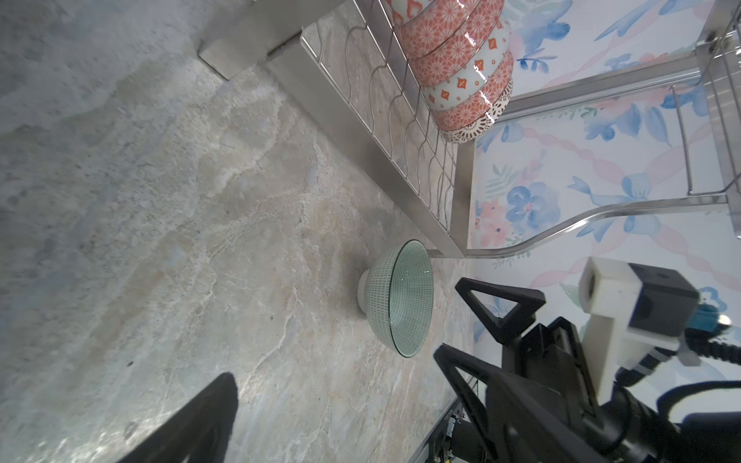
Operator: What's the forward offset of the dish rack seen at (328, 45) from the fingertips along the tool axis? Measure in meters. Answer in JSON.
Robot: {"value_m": 0.241}
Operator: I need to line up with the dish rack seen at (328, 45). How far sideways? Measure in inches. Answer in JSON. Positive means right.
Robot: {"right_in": -1.2}
